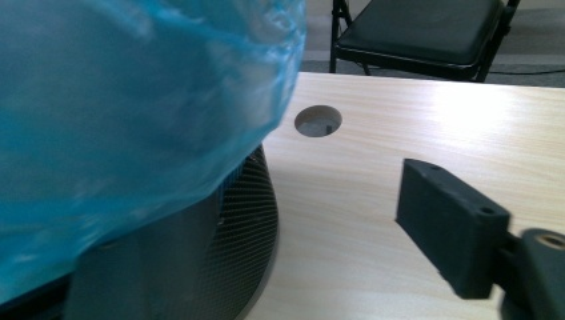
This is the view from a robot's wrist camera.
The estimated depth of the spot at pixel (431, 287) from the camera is 18.5cm.
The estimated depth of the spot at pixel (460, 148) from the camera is 24.9cm.
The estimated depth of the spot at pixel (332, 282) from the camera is 19.7cm.
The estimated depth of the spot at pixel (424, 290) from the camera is 18.5cm.
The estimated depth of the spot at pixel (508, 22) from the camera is 64.5cm.
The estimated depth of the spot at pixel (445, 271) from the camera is 7.1cm.
